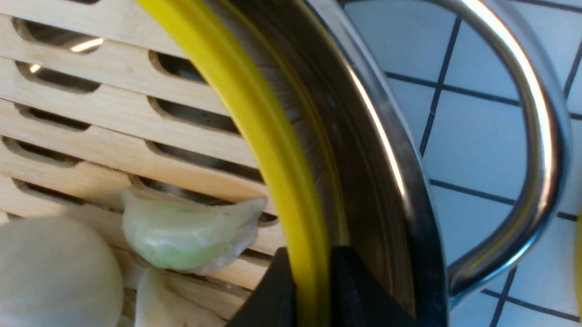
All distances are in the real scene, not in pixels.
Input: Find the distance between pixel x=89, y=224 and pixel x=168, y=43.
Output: 7.2 cm
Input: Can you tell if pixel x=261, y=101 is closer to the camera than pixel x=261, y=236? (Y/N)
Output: Y
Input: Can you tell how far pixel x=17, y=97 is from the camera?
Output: Somewhere near 13.6 cm.
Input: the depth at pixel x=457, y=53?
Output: Roughly 16.0 cm from the viewpoint.
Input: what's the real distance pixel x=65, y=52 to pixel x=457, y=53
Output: My estimate is 13.7 cm.
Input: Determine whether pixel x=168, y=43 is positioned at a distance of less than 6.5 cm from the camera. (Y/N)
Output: N
